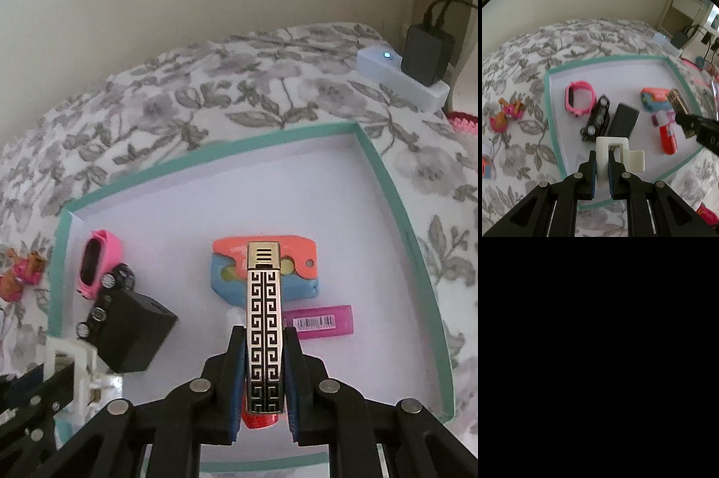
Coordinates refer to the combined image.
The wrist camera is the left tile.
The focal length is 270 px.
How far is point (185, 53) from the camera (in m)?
0.34
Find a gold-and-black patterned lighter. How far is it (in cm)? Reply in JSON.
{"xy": [264, 318], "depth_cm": 10.9}
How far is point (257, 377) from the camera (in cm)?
10.0
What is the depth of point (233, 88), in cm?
27.3
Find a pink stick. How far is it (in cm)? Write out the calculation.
Location: (317, 321)
Edge pixels: (317, 307), (320, 338)
Apparent span = √((320 - 317)² + (338 - 307)²) = 31 px
Physical span ≈ 1.9 cm
Depth = focal length · physical span / apparent span = 270 · 1.9 / 31 = 16.5 cm
